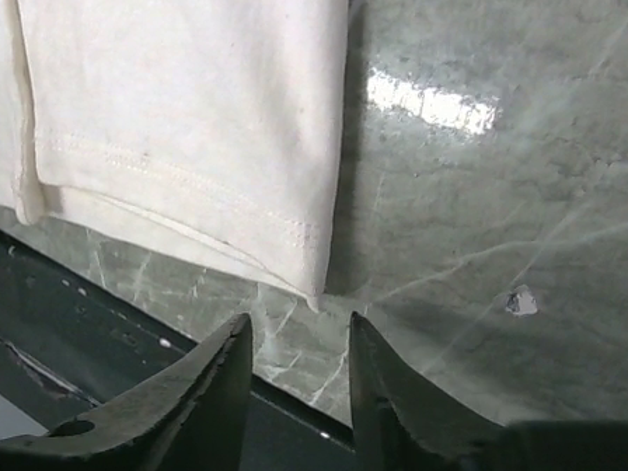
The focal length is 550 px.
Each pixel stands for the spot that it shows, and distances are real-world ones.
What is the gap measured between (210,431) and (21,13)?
175 mm

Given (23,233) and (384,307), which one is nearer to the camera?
(384,307)

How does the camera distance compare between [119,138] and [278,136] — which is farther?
[119,138]

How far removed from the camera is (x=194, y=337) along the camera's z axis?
0.22 metres

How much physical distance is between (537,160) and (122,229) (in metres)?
0.15

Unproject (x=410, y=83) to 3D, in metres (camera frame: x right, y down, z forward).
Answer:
(0.023, -0.037, 0.136)

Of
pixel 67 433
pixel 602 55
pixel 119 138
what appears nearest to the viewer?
pixel 67 433

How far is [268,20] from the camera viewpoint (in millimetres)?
142

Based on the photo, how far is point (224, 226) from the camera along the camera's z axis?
0.577ft

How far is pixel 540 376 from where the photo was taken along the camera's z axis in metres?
0.14

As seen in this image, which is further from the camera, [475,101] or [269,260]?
[269,260]

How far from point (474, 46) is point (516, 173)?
0.03 meters

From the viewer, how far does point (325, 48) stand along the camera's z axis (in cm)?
13.9

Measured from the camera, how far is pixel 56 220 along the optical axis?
0.800 feet

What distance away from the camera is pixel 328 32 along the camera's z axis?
13.7 centimetres

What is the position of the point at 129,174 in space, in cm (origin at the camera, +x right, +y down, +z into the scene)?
(-6.4, -2.1, 19.4)

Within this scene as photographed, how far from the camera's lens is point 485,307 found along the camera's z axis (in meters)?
0.15

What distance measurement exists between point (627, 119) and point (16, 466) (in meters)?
0.12

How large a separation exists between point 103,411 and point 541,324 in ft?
0.35

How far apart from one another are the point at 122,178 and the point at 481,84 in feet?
0.42

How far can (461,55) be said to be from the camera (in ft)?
0.42

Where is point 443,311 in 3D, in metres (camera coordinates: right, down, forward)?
(0.036, 0.021, 0.154)

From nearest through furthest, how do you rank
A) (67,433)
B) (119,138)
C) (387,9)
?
(67,433) → (387,9) → (119,138)
